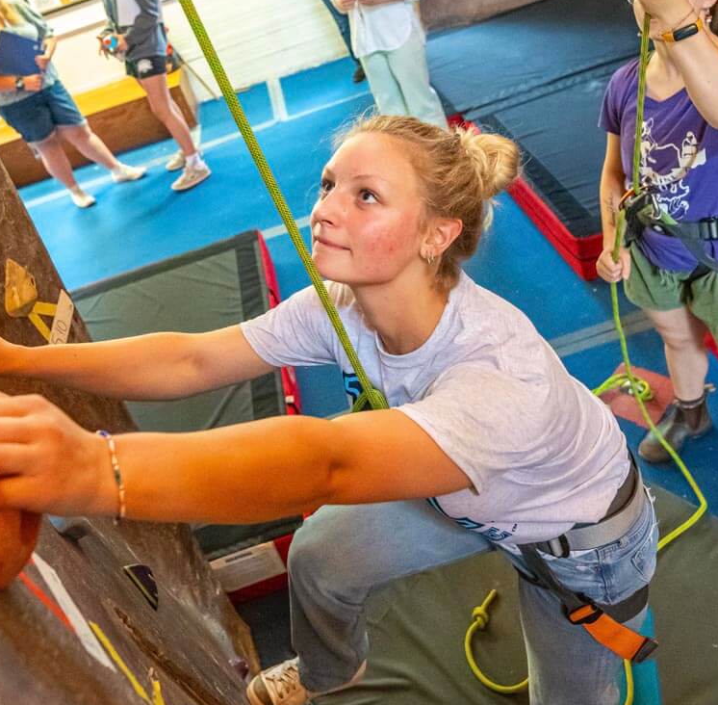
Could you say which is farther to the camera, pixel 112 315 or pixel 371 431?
pixel 112 315

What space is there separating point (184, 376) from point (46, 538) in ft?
1.64

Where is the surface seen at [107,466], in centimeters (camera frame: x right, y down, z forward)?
(-23, 10, 74)

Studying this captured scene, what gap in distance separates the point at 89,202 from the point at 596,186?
4.32m

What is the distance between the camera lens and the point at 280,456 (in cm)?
86

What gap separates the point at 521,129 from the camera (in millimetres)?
5005

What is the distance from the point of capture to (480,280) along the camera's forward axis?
3.98 meters

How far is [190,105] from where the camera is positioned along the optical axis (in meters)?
7.66

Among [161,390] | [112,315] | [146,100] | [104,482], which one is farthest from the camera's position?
[146,100]

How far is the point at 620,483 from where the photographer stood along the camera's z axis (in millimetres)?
1492

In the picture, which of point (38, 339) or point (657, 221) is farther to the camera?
point (657, 221)

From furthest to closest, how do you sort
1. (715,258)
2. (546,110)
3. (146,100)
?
(146,100), (546,110), (715,258)

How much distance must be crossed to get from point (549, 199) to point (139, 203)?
366 cm

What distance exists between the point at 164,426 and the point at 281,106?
15.8ft

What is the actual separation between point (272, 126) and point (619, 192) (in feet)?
16.4

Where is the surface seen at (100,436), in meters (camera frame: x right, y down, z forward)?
(-0.24, 0.08, 0.76)

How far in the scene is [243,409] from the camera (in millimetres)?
3218

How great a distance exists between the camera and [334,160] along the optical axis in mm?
1440

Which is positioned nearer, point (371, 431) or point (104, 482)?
point (104, 482)

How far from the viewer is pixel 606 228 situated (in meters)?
2.29

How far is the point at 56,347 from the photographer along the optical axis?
1.37 metres

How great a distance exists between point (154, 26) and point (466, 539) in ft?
16.6

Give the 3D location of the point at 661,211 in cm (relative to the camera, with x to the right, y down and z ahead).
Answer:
(82, -38, 207)
